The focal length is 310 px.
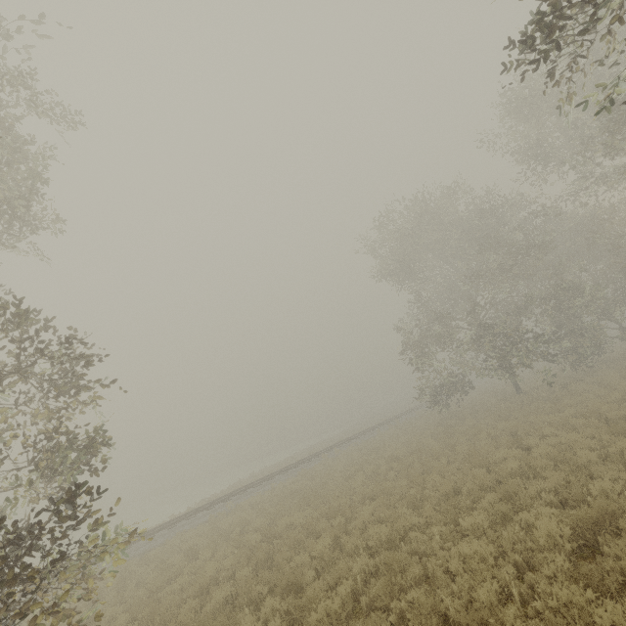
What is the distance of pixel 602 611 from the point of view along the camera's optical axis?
3965 millimetres

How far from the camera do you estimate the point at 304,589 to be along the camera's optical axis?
760cm

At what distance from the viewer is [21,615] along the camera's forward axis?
4.67 metres

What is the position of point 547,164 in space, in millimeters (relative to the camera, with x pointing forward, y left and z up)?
(16672, -12478, 7893)

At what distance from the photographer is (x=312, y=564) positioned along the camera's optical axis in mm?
8172

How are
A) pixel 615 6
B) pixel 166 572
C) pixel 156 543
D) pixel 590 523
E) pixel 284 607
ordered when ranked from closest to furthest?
pixel 615 6, pixel 590 523, pixel 284 607, pixel 166 572, pixel 156 543

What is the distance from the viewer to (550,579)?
16.8 feet

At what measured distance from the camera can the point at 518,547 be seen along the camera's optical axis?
605 centimetres

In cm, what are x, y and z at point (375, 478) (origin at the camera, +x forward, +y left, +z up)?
(1447, -287, -766)

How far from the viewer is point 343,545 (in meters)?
8.91

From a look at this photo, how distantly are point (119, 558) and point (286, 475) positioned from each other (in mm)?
19938

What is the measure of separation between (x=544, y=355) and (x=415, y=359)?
746 centimetres

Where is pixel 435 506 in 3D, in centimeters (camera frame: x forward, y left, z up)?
(959, -376, -592)

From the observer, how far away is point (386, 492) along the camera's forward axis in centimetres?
1202

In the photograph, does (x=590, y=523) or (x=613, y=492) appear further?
(x=613, y=492)

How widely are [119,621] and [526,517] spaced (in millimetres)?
11108

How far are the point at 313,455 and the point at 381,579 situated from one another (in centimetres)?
2381

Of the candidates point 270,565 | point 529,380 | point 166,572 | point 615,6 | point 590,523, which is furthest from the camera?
point 529,380

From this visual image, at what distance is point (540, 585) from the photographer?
4.88 m

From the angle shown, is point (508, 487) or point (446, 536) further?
point (508, 487)
